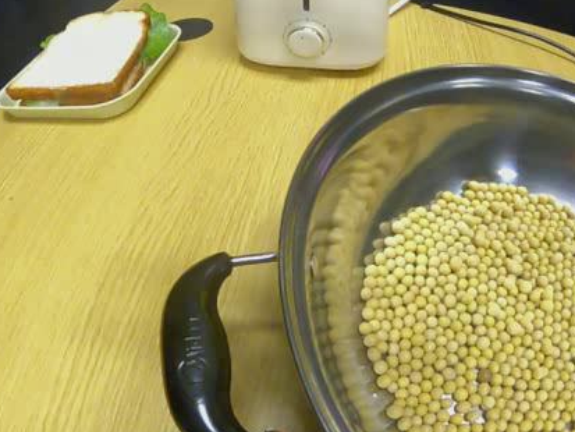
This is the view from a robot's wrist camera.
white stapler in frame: N
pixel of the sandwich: <84, 57>
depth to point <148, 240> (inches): 9.3
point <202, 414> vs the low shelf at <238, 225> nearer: no low shelf visible
